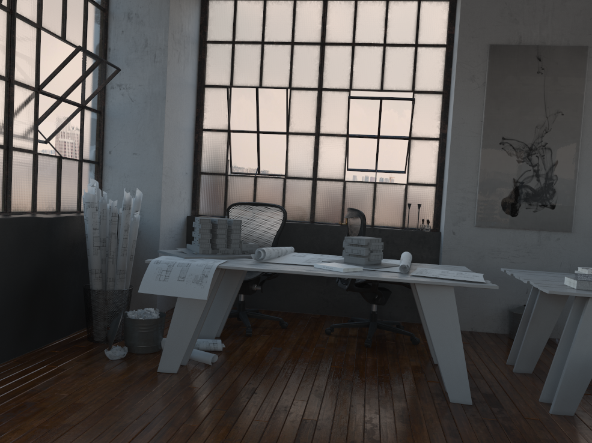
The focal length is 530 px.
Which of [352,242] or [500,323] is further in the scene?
[500,323]

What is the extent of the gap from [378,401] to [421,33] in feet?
12.2

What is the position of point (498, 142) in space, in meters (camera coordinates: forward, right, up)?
(4.85, 1.83, 0.71)

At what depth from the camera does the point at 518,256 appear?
4864 mm

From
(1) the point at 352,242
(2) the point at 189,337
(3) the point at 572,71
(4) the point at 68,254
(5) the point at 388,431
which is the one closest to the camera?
(5) the point at 388,431

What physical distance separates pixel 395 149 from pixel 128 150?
102 inches

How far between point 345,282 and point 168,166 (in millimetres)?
1940

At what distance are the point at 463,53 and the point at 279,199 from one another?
222cm

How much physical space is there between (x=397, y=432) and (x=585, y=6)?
418cm

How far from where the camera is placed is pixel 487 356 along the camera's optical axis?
4.08 m

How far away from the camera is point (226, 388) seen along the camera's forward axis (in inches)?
120

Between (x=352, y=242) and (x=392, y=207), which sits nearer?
(x=352, y=242)

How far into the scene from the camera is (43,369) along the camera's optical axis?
3193mm

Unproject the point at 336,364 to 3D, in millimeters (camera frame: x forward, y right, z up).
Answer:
(3629, 280, -983)

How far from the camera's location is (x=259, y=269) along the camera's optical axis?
311 centimetres

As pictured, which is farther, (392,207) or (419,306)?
(392,207)

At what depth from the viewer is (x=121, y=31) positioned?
4782 mm

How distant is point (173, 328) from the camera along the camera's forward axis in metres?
3.24

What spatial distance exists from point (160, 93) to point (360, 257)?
2446mm

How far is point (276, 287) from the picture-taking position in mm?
5347

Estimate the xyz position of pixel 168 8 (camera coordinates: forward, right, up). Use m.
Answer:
(4.72, -1.12, 1.86)

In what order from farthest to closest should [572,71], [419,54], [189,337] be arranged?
[419,54] > [572,71] > [189,337]

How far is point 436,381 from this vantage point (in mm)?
3388
